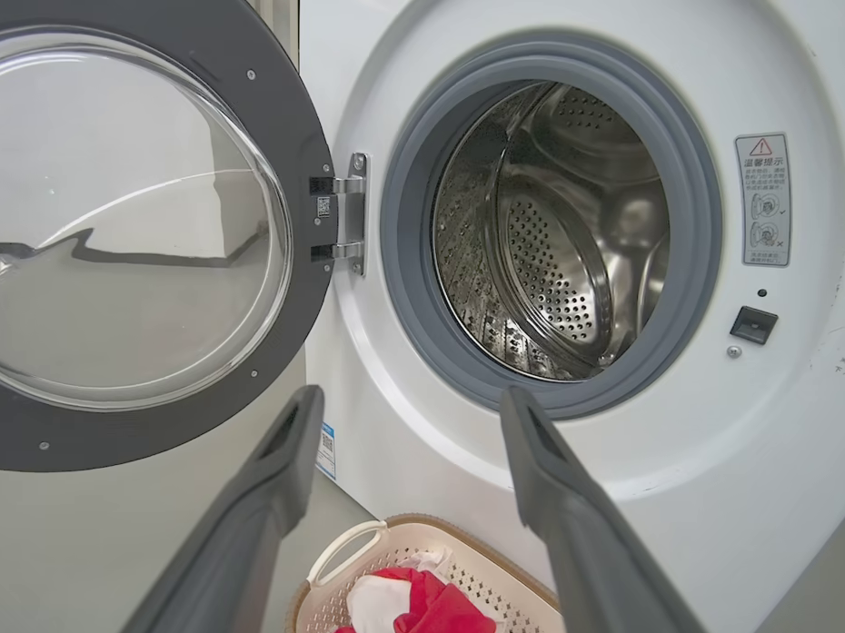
How long is the grey warning sticker @ (763,160) in reality in meters? Round it. 0.08 m
How much distance separates the camera from the white washing machine @ (610,205) in meters? Round it. 0.67 m
